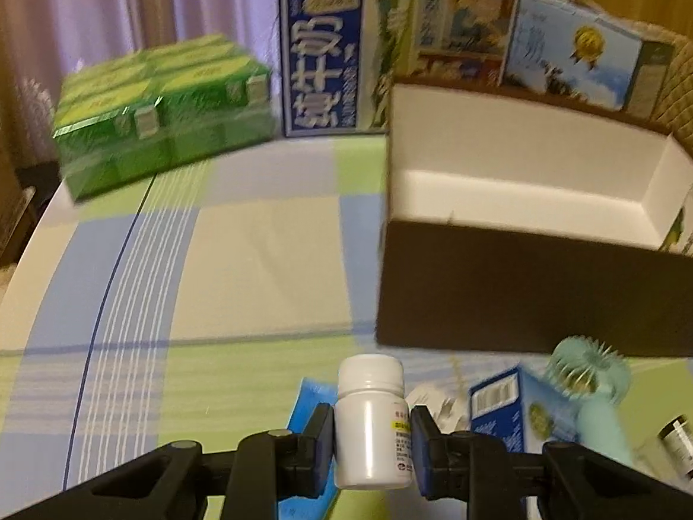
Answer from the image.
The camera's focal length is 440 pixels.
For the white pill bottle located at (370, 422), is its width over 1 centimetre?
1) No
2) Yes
2
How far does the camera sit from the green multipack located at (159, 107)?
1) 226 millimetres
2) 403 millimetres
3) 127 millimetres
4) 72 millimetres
2
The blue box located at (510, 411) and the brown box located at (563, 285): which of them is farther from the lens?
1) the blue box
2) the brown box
2
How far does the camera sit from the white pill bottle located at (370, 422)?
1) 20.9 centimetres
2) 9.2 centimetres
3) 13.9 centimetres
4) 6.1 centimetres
3
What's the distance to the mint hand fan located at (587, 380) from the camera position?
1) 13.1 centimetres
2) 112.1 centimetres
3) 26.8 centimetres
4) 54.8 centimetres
3
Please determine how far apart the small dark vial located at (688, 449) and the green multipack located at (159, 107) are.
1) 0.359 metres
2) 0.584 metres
2
